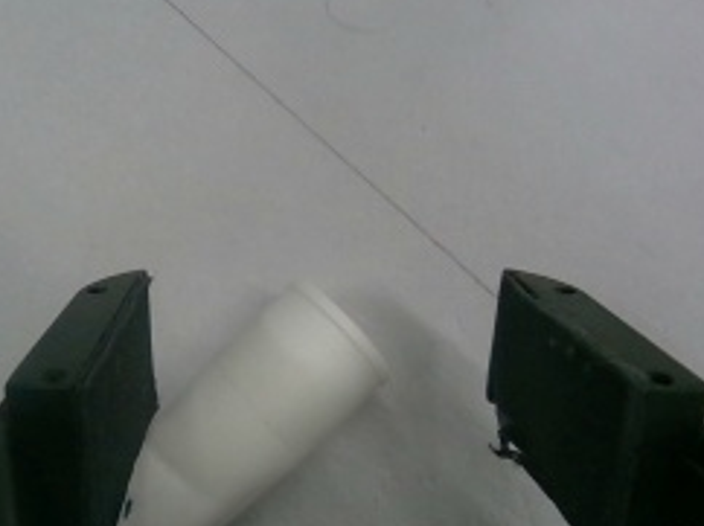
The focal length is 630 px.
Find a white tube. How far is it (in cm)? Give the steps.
Pixel: (301, 370)
Edge pixels: (152, 430), (234, 516)
Apparent size = √((234 − 152)² + (516 − 430)²) = 119 px
Physical size ≈ 1.9 cm
Distance from the camera = focal length × physical size / apparent size = 630 × 1.9 / 119 = 10.1 cm
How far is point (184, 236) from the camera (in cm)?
13.7
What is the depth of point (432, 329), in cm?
12.7
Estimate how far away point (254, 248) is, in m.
0.135
